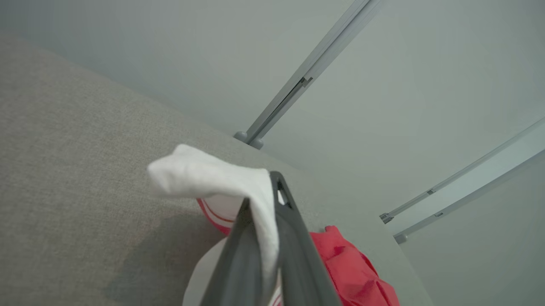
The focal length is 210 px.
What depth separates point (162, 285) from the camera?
155 millimetres

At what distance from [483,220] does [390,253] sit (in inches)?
31.81

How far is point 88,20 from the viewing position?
43.4cm

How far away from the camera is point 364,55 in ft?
1.99

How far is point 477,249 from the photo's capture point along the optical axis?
936 millimetres

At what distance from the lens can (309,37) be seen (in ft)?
1.78

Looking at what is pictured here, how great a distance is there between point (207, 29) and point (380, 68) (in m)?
0.51

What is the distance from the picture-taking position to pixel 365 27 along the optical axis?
554 mm

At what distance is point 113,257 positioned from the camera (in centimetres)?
14.6

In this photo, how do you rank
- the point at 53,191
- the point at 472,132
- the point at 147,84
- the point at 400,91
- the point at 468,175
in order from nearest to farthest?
the point at 53,191, the point at 147,84, the point at 400,91, the point at 472,132, the point at 468,175

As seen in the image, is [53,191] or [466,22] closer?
[53,191]

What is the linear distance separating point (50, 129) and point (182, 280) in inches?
6.94

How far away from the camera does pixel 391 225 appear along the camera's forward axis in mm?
1240

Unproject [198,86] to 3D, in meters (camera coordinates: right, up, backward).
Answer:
(-0.208, 0.214, -0.582)

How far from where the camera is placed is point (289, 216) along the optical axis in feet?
0.25

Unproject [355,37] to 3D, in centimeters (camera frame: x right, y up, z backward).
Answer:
(23.0, 34.9, -56.8)

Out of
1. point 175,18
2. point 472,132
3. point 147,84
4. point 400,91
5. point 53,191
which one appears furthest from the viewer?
point 472,132

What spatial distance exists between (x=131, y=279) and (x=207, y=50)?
1.748ft

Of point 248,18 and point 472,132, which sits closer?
point 248,18

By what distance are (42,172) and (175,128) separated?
0.510 ft

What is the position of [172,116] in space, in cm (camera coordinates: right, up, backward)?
(-14.8, 6.9, -30.8)

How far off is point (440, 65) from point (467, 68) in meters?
0.11

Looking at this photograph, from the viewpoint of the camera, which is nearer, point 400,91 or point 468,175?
point 400,91
